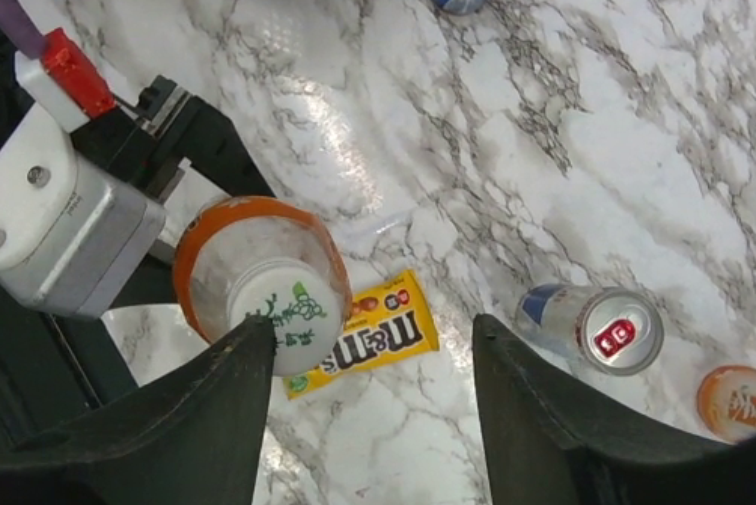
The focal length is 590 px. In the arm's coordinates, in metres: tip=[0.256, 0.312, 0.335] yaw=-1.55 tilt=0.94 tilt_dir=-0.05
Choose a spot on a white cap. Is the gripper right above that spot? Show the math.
White cap: at (282, 290)
Going straight down, the gripper lands at: (349, 302)
Error right in the image: about -0.025 m
Error up in the image: about 0.010 m
Image right, in the arm's axes = (cos(yaw), sin(yaw)) = (cos(-1.55), sin(-1.55)) = (0.021, -1.000)
Image up, in the arm's axes = (-sin(yaw), cos(yaw)) = (1.000, 0.021)
Move = error right * image right + error up * image up = -0.025 * (0.021, -1.000) + 0.010 * (1.000, 0.021) = (0.009, 0.025) m
Goal = tip + move = (0.256, 0.312) + (0.009, 0.025) = (0.265, 0.337) m
Length of the move = sqrt(0.009^2 + 0.025^2) = 0.027 m
Lined up (within 0.02 m)? 0.027 >= 0.02, so no
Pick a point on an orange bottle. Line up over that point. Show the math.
Orange bottle: at (741, 400)
Going straight down, the gripper lands at: (349, 302)
Error right in the image: about 0.285 m
Error up in the image: about -0.075 m
Image right, in the arm's axes = (cos(yaw), sin(yaw)) = (cos(-1.55), sin(-1.55)) = (0.021, -1.000)
Image up, in the arm's axes = (-sin(yaw), cos(yaw)) = (1.000, 0.021)
Move = error right * image right + error up * image up = 0.285 * (0.021, -1.000) + (-0.075) * (1.000, 0.021) = (-0.069, -0.287) m
Goal = tip + move = (0.256, 0.312) + (-0.069, -0.287) = (0.187, 0.025) m
Length of the move = sqrt((-0.069)^2 + (-0.287)^2) = 0.295 m
Lined up before moving (within 0.02 m)? 0.295 >= 0.02, so no
